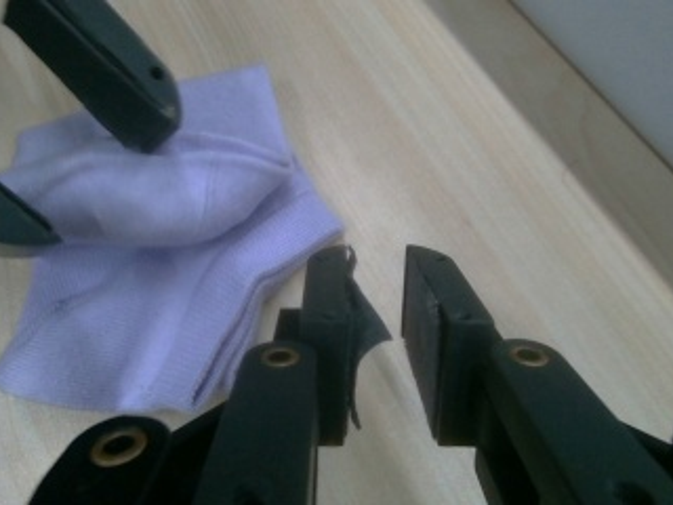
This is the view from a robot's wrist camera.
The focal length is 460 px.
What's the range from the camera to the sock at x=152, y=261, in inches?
The sock at x=152, y=261 has a depth from the camera of 5.4 inches.
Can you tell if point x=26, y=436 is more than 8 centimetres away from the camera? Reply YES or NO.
YES
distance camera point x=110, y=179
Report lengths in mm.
Measured from the camera, point x=110, y=179 is 119 millimetres away.
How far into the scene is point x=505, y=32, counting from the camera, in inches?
The estimated depth of point x=505, y=32 from the camera is 7.1 inches.
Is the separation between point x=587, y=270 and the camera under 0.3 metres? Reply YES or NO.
YES
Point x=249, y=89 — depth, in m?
The distance from the camera to point x=249, y=89 is 0.154 metres.
